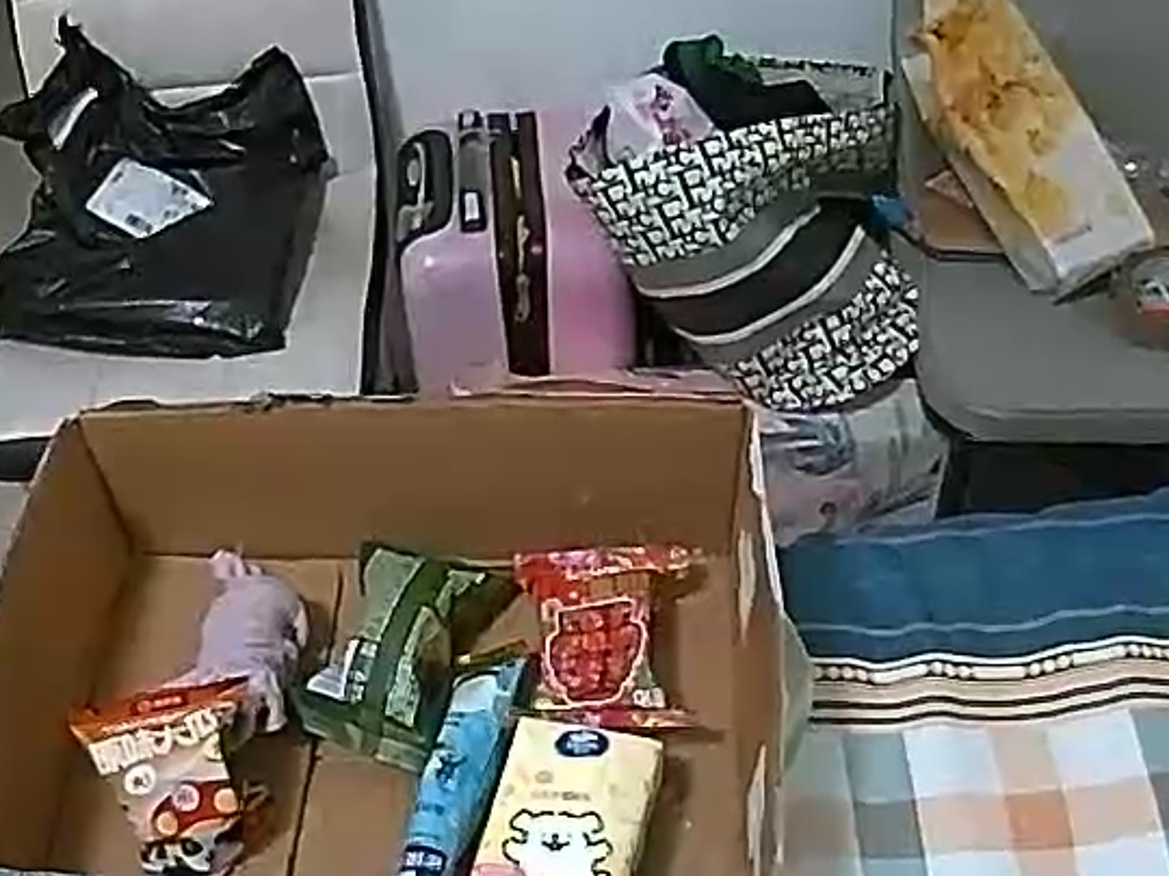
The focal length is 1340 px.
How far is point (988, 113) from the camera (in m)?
1.214
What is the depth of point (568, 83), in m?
1.398
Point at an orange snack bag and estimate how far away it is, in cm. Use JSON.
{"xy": [163, 775], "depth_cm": 53.3}
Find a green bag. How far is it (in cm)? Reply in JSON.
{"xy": [401, 667], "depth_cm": 58.7}
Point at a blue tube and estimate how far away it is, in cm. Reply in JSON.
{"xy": [455, 771], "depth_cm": 57.1}
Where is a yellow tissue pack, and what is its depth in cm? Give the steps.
Pixel: (570, 807)
Endpoints: (494, 795), (646, 839)
Size in the image = √((646 − 494)² + (839 − 795)²) = 158 px
Real size ≈ 6.4 cm
Depth = focal length × real size ÷ size in the image = 1340 × 6.4 ÷ 158 = 54.3 cm
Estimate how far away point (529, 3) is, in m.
1.327
